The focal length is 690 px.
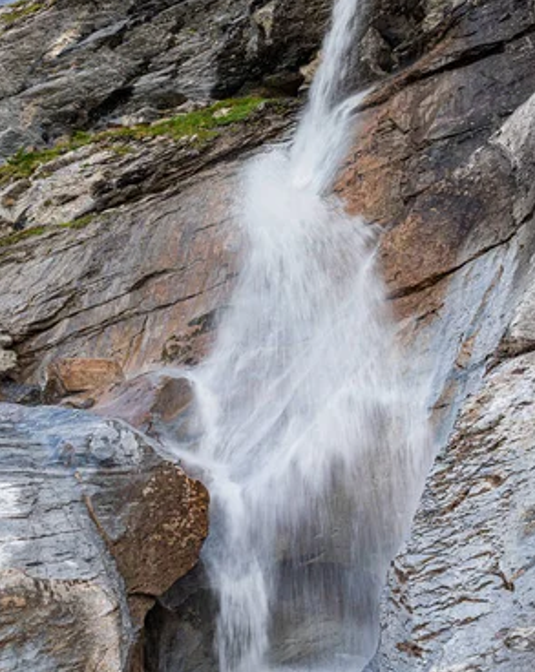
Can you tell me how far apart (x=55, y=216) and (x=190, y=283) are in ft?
26.6

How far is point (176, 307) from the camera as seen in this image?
54.8 ft

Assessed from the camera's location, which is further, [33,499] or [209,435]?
[209,435]

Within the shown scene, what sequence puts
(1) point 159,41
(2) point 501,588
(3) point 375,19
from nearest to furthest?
1. (2) point 501,588
2. (3) point 375,19
3. (1) point 159,41

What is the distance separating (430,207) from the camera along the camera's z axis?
483 inches

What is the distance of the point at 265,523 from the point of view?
1037 centimetres

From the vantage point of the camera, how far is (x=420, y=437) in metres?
9.57

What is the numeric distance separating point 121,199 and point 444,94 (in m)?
10.8

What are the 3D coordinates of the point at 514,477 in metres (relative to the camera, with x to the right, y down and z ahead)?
(2.41, 1.38, 6.65)

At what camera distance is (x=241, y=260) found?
54.8 ft

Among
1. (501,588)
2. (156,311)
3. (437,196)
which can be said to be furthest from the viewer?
(156,311)

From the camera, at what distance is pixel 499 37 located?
1551 cm

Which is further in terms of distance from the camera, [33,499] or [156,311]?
[156,311]

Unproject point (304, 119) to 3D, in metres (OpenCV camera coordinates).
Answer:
(1.15, -6.78, 21.46)

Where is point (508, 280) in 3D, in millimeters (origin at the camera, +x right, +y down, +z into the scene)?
(3276, -758, 9239)

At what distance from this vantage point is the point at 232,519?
1058cm

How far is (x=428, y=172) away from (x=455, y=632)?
10525mm

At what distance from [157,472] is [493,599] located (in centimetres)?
479

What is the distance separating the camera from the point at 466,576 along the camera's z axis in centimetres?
642

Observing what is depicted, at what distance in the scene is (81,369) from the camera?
15102 millimetres

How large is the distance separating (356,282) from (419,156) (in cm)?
359

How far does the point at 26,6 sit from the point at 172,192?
2520 cm

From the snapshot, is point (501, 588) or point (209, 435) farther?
point (209, 435)
